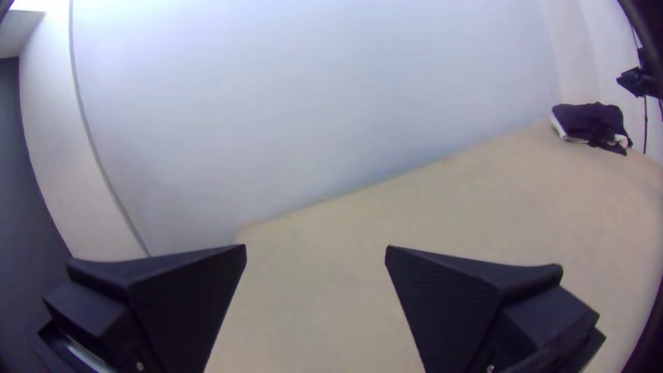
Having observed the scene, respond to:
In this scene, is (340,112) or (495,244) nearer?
(495,244)

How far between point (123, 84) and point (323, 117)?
596 mm

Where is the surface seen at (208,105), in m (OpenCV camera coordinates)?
(-0.267, -0.217, 0.534)

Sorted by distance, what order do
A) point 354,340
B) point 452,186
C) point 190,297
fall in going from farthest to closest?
point 452,186 > point 354,340 > point 190,297

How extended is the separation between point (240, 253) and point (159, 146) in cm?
62.4

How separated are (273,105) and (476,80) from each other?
0.619 m

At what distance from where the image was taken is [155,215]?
24.63 inches

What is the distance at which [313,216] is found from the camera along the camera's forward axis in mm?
558

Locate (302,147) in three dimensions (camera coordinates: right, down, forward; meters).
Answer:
(-0.032, -0.111, 0.597)

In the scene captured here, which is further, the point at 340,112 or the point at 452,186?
the point at 340,112

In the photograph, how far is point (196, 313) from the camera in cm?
6.3

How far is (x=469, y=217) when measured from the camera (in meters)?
0.356

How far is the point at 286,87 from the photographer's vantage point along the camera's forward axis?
53.9 centimetres

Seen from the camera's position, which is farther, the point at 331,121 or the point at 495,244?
the point at 331,121

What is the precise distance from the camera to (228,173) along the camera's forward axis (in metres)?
0.603

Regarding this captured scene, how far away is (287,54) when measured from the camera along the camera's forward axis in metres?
0.508

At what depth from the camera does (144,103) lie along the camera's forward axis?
0.503 metres

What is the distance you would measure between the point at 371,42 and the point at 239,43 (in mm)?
332

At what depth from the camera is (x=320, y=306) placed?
1.020ft

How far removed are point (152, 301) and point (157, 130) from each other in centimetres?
66.1

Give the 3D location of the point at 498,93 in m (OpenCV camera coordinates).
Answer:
(0.618, -0.329, 0.576)

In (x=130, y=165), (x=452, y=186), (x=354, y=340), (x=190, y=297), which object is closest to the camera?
(x=190, y=297)

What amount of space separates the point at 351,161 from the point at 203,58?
18.71 inches
